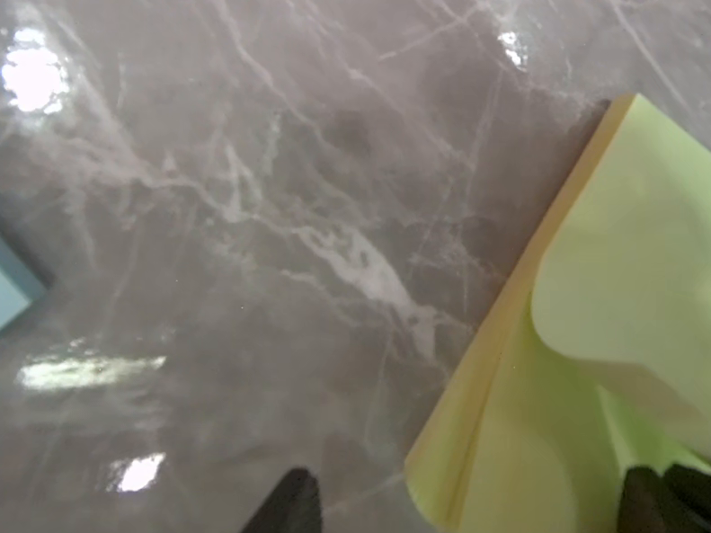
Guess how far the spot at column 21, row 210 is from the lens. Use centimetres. 10.7cm
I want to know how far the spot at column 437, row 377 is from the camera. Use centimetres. 11.5cm
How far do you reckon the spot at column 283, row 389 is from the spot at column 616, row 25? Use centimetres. 8.8cm
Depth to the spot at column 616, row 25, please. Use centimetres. 10.6cm
